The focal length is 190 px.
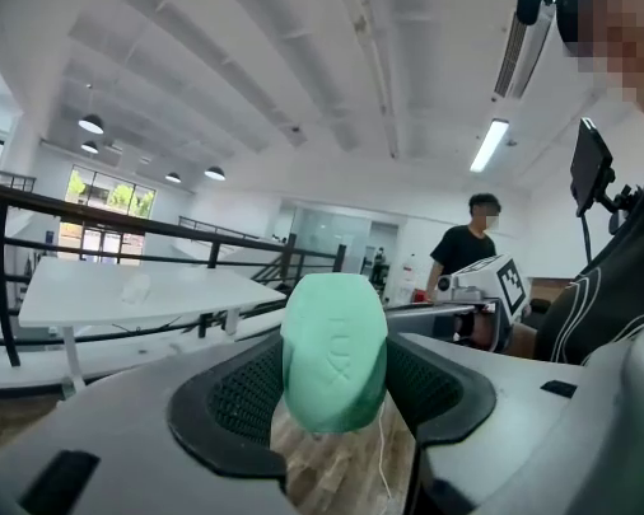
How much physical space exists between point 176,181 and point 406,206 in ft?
24.622

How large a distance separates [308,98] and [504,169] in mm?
4319

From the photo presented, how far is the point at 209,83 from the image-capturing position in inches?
112.59

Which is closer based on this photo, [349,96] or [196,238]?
[196,238]

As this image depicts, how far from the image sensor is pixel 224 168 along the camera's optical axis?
6.420 meters

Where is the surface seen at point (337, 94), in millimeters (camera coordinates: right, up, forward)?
(251, 2875, 2752)

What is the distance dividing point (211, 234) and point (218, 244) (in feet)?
0.373

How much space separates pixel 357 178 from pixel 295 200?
70.69 inches

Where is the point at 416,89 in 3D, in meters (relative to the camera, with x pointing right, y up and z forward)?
(1.381, 2.476, 2.072)

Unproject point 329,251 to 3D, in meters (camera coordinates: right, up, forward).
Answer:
(0.246, 0.220, 6.755)

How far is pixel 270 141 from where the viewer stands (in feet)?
17.095

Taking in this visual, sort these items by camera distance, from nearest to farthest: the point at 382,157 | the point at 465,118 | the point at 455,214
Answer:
the point at 465,118
the point at 455,214
the point at 382,157

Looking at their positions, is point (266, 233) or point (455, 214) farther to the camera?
point (266, 233)

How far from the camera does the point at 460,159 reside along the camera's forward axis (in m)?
3.286

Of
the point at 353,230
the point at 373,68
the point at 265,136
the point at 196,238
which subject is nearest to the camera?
the point at 196,238

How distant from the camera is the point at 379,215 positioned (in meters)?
5.702

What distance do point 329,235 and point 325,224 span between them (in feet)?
1.496

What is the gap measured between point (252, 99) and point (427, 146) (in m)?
3.867

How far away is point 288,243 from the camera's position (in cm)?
519.2

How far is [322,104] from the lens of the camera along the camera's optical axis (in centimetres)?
303.1

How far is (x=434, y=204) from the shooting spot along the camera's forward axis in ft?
12.116

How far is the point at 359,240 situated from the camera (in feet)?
20.892

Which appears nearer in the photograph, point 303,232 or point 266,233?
point 266,233
